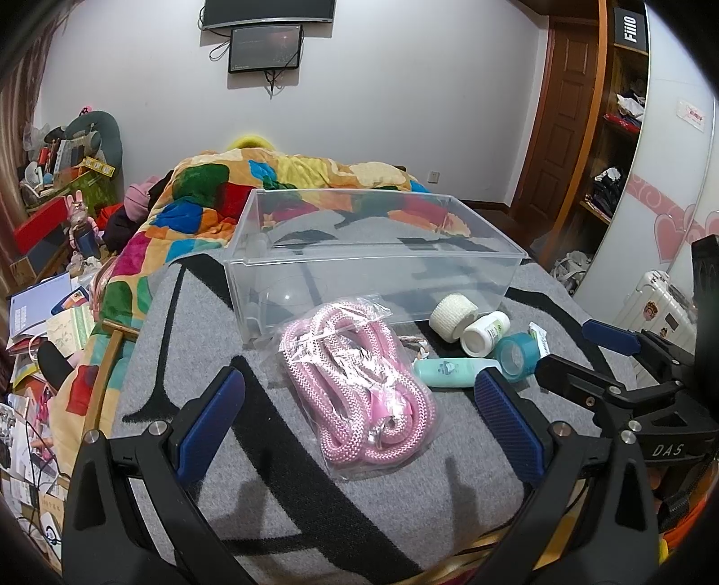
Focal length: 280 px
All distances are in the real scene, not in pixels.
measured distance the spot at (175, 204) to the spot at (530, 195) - 248.1 cm
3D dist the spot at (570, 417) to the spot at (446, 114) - 206.0 cm
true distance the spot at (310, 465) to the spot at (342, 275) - 12.8 cm
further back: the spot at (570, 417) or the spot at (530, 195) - the spot at (530, 195)
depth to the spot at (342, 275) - 19.5 cm
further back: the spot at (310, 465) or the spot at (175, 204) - the spot at (175, 204)
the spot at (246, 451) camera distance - 13.8 cm
